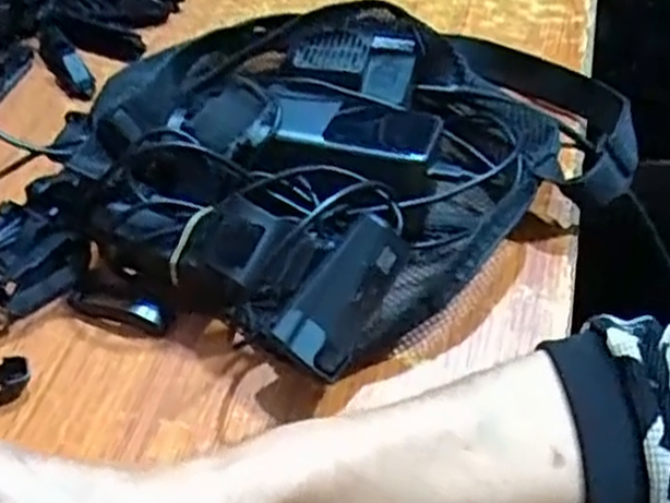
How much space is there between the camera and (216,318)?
41.2 cm

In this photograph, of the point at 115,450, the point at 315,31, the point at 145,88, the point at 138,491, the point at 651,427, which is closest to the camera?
the point at 138,491

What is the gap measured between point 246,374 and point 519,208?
157 millimetres

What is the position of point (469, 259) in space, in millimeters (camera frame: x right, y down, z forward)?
(63, 4, 381)

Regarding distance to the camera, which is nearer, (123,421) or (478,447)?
(478,447)

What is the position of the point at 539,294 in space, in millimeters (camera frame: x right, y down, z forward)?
(104, 22, 413)

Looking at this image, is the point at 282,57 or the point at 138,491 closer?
the point at 138,491

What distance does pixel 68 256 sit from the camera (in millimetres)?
426

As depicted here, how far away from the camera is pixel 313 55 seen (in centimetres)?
47.2

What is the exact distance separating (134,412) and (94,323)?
0.059 m

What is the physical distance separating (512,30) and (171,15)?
0.246 meters

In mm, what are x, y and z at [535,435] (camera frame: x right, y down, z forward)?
(75, 69, 301)

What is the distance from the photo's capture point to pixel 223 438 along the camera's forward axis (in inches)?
14.38

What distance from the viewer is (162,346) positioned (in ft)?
1.321

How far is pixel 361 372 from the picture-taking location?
38.3cm

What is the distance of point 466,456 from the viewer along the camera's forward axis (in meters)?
0.295

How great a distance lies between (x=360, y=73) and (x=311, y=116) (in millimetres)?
52

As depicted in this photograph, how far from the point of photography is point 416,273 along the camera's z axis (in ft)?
1.403

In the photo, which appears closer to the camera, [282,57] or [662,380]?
[662,380]

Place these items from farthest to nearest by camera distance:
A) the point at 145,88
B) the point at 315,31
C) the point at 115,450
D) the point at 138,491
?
the point at 315,31, the point at 145,88, the point at 115,450, the point at 138,491

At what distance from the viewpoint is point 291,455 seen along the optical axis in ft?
0.924

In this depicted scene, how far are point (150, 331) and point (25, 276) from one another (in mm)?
76

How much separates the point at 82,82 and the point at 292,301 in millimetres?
269
